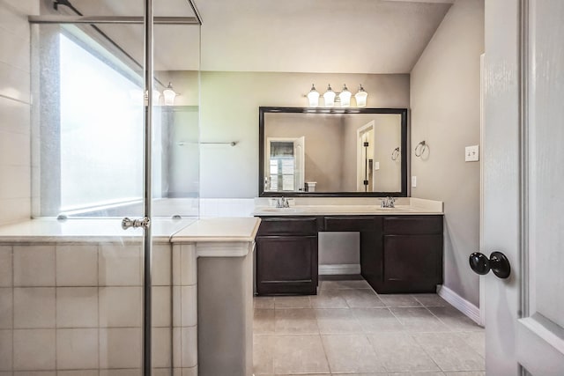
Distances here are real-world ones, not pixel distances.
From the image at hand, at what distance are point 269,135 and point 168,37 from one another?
141cm

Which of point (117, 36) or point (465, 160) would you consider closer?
point (117, 36)

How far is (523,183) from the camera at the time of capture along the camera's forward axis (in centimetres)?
53

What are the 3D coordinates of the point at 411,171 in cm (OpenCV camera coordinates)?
(139, -18, 304)

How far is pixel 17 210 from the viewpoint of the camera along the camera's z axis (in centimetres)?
120

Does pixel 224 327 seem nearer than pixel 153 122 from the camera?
Yes

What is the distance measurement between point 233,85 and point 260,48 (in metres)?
0.46

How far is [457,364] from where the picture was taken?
5.34 feet

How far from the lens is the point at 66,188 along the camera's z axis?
1299mm

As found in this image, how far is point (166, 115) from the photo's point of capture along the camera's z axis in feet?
5.73

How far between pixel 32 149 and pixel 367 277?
279cm

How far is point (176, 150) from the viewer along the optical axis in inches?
76.5

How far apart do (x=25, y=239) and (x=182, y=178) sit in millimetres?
1148

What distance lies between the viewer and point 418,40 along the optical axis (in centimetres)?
270

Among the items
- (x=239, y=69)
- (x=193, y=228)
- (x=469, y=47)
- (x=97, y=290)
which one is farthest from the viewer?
(x=239, y=69)

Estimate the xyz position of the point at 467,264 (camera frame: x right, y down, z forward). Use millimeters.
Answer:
(1438, 594, 2211)

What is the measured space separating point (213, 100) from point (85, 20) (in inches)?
62.1

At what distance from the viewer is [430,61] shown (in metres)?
2.66

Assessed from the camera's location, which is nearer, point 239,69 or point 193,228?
point 193,228

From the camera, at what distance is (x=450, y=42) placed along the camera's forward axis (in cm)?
237

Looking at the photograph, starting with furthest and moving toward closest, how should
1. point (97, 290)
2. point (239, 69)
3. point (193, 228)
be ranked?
point (239, 69) > point (193, 228) > point (97, 290)

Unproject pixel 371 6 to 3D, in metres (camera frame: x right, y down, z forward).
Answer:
(0.76, -1.54, 2.42)

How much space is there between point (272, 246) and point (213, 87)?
1.73 m
